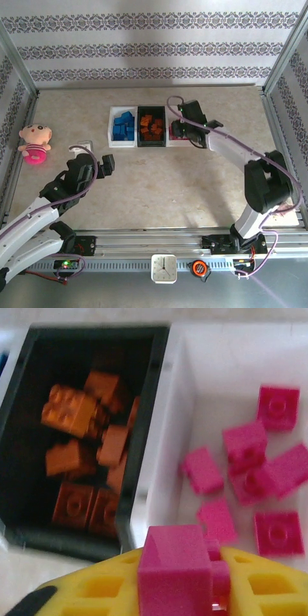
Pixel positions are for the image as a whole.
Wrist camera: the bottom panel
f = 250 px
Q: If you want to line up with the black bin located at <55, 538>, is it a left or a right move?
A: left
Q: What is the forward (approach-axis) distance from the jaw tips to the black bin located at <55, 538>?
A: 8.0 cm
